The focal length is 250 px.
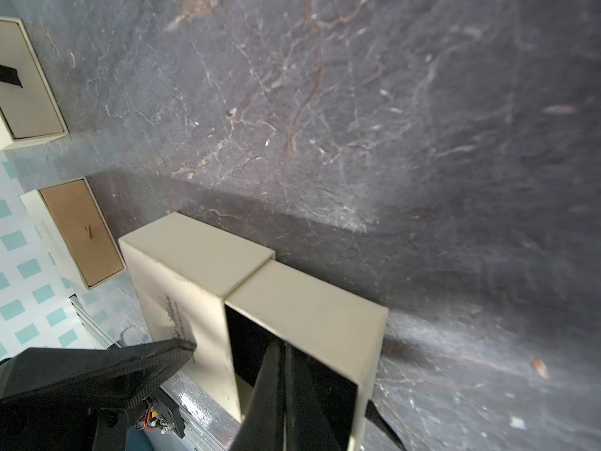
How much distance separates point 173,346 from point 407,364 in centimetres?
10.9

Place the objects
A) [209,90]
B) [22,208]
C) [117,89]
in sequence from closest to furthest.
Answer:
1. [209,90]
2. [117,89]
3. [22,208]

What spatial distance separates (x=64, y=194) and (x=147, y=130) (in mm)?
135

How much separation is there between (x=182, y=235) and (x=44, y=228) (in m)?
0.216

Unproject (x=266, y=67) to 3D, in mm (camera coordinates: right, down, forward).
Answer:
(-12, -52, 87)

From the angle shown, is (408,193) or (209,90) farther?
(209,90)

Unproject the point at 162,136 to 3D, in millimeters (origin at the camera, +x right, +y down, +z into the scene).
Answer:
(-78, -46, 134)

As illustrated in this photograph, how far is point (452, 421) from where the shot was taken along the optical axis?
10.6cm

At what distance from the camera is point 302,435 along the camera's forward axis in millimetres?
59

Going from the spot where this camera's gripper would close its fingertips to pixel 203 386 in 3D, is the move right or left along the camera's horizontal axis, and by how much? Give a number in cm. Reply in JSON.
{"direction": "left", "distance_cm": 4.8}

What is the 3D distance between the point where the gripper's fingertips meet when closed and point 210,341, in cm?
3.8

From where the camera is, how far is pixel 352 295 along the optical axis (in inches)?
4.04

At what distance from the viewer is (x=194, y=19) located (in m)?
0.095

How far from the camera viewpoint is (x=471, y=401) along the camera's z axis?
0.098 metres

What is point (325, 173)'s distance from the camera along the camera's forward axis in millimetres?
92

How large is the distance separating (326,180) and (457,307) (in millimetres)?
58

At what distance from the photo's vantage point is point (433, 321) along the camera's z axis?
93 millimetres

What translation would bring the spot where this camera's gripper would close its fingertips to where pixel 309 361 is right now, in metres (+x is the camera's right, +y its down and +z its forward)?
(0.009, -0.008, -0.014)

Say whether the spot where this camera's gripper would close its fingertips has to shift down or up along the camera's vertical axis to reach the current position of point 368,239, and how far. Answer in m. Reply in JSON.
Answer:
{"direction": "up", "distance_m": 0.044}

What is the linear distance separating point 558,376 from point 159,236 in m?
0.162

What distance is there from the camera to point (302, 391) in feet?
0.230

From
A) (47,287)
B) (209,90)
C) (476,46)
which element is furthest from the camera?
(47,287)

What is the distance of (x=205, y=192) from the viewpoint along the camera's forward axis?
0.132 metres

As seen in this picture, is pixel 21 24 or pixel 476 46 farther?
pixel 21 24

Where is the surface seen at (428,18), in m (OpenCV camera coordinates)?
(0.031, -0.047, 0.062)

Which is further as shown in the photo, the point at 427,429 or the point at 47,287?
the point at 47,287

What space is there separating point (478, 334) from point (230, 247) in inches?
3.97
